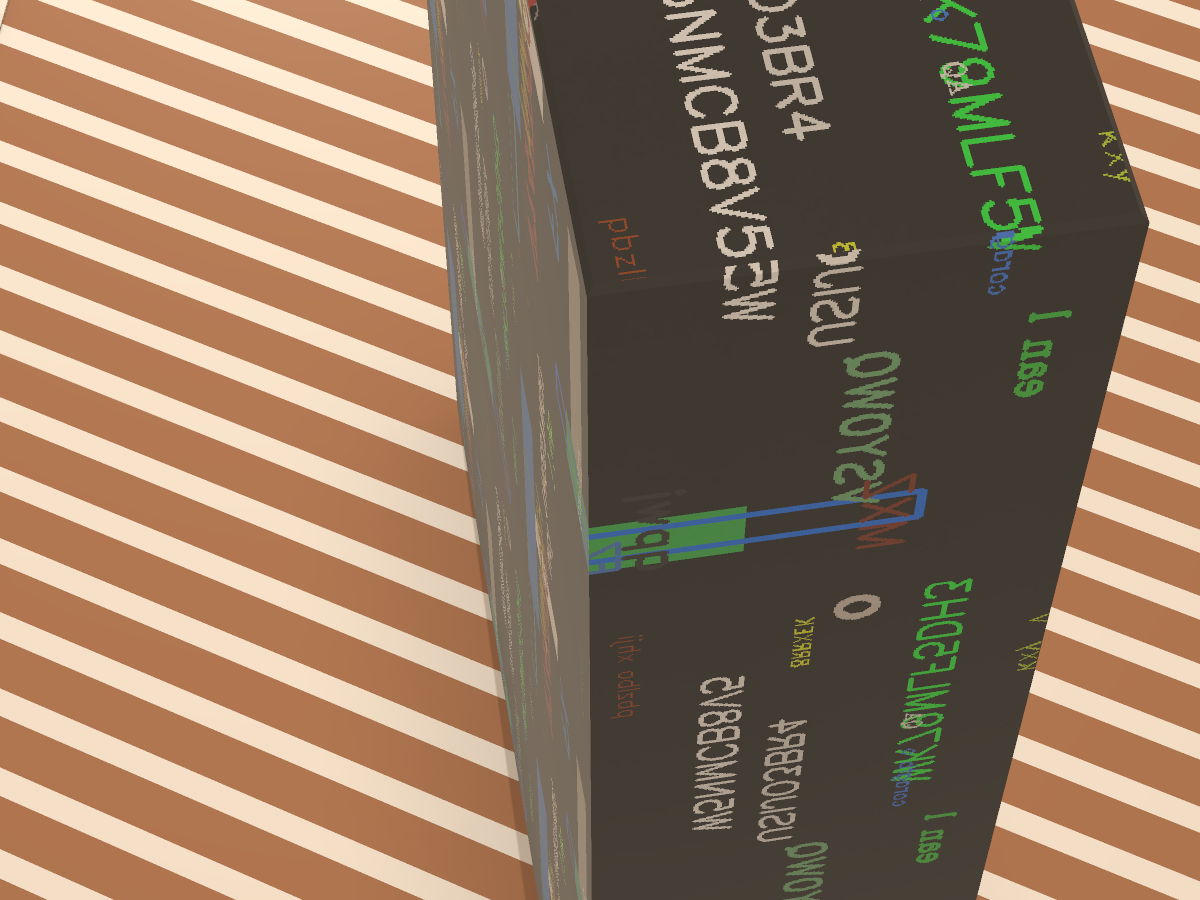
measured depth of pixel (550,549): 37.8cm.
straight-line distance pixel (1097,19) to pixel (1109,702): 17.9cm.
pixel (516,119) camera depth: 33.5cm.
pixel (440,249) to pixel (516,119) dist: 30.0cm.
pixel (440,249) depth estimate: 63.3cm.
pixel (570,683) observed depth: 37.5cm.
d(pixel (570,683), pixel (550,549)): 1.8cm.
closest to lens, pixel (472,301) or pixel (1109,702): Pixel (472,301).
